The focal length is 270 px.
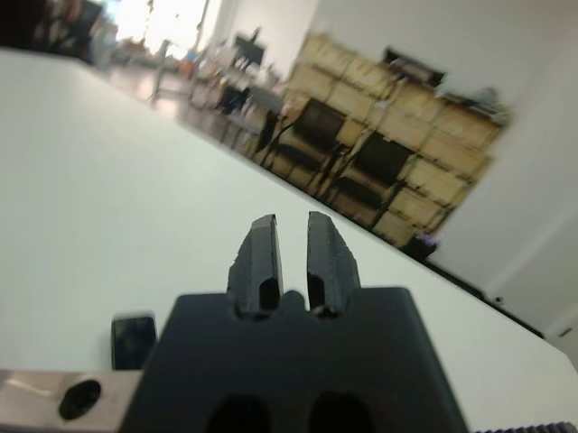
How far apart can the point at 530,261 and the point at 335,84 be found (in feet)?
7.880

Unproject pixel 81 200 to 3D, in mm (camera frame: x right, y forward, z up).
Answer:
(-241, 295, 34)

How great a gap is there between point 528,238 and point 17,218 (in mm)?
2868

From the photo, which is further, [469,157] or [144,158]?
[469,157]

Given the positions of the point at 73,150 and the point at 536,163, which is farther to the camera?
the point at 536,163

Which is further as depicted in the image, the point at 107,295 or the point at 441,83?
the point at 441,83

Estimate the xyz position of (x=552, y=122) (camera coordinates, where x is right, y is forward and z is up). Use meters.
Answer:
(1.932, 1.987, 0.834)

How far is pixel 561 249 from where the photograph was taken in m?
2.065

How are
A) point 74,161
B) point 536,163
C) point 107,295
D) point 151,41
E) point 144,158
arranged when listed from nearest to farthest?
point 107,295 → point 74,161 → point 144,158 → point 536,163 → point 151,41

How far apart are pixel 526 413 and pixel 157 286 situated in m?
0.462

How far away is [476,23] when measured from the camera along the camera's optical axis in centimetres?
224.9

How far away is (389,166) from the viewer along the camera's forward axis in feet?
7.798

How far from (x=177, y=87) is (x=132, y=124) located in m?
4.055

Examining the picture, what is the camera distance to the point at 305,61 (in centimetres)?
285.1

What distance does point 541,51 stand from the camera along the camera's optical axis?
2.102 metres

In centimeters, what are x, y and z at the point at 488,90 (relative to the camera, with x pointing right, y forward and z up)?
(161.8, 226.1, 120.4)

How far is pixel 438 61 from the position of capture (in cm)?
241.0

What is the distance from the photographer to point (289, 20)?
3312mm

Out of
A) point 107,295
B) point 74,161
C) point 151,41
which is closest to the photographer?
point 107,295

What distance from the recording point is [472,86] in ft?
7.698

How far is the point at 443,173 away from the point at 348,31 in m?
1.693

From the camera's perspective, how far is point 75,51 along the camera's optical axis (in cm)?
208.3

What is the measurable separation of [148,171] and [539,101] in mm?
2805
